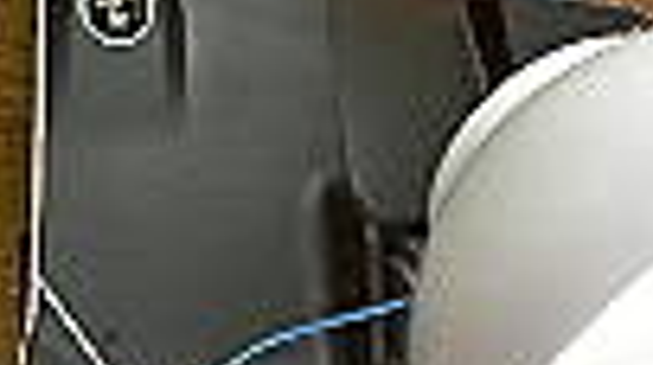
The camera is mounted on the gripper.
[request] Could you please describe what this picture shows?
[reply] A blurry close-up shows a dark grey surface with a round emblem near the top, a thin blue line near the bottom, and a large, smooth, pale rounded object on the right.
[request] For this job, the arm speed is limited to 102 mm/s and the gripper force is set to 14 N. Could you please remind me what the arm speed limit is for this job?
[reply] 102 mm/s
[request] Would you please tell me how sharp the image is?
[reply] Blurry and low in detail
[request] Given the point at (649, 227) and point (99, 297), return the one farther from the camera. Tell me briefly.
[reply] Point (99, 297), I'd say.
[request] Distance of point (649, 348) relative to the point at (649, 227)? Tell me briefly.
[reply] About 0.026 m apart.
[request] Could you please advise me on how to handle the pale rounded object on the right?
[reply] Grip it gently and steadily, since its smooth surface may be slippery.
[request] Point (67, 195) is less than 0.91 m from camera, true? Return a boolean.
[reply] true
[request] quick q: point (99, 329) farther from cam than point (451, 41)? Return a boolean.
[reply] false
